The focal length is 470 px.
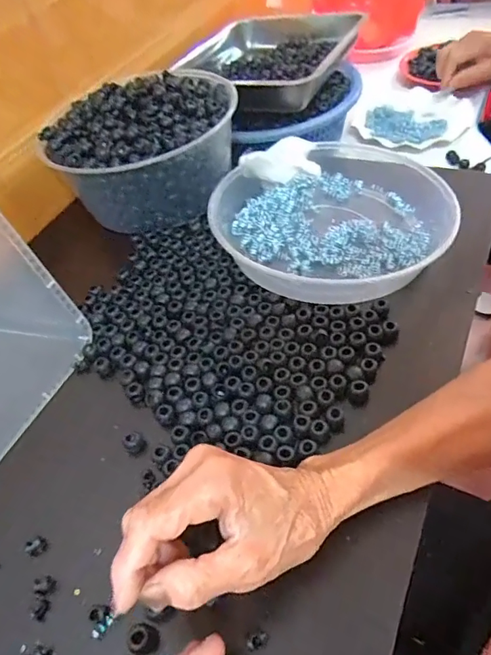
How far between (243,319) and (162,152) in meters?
0.190

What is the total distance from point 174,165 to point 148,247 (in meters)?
0.091

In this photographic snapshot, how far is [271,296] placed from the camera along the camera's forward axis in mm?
429

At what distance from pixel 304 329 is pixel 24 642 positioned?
0.945 ft

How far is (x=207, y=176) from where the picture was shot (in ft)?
1.718

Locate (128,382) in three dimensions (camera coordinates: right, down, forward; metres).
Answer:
(-0.097, 0.046, 0.393)

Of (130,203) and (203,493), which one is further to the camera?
(130,203)

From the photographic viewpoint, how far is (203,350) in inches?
15.84

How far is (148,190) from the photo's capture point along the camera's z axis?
0.494m

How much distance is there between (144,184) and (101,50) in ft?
0.934

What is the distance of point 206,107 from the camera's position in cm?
53.1

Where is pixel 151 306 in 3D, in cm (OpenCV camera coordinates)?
(-9.0, -2.0, 44.9)

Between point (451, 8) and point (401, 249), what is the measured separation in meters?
1.050

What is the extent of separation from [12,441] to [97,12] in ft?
1.859

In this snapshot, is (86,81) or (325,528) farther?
(86,81)

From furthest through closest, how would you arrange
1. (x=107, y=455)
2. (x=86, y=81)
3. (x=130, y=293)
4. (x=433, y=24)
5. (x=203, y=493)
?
(x=433, y=24) → (x=86, y=81) → (x=130, y=293) → (x=107, y=455) → (x=203, y=493)

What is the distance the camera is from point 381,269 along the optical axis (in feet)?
1.410

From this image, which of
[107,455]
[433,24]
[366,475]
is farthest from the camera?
[433,24]

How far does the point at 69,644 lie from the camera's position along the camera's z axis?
279 mm

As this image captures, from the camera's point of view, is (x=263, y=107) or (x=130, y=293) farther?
(x=263, y=107)

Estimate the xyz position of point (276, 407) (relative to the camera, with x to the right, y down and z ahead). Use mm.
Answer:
(23, 61, 354)

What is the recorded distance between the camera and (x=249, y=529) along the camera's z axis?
24.2 cm

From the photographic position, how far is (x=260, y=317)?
41.7 centimetres
